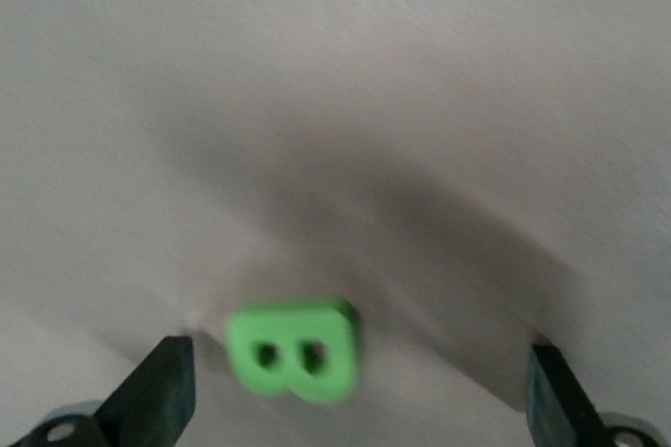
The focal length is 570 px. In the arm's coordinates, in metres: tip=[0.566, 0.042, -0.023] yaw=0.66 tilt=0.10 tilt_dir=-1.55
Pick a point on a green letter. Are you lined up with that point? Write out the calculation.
Green letter: pixel (293, 348)
Spot straight below the gripper: (360, 368)
Gap right in the image ≈ -0.013 m
Gap up in the image ≈ 0.019 m
Image right, in the arm's axes = (cos(yaw), sin(yaw)) = (cos(0.66), sin(0.66)) = (0.790, 0.613)
Image up, in the arm's axes = (-sin(yaw), cos(yaw)) = (-0.613, 0.790)
Move = gap right * image right + gap up * image up = -0.013 * (0.790, 0.613) + 0.019 * (-0.613, 0.790) = (-0.022, 0.007) m
New position = tip + move = (0.566, 0.042) + (-0.022, 0.007) = (0.544, 0.049) m
Length of the move = sqrt((-0.022)^2 + 0.007^2) = 0.023 m
Lined up (within 0.02 m)? 0.023 >= 0.02, so no
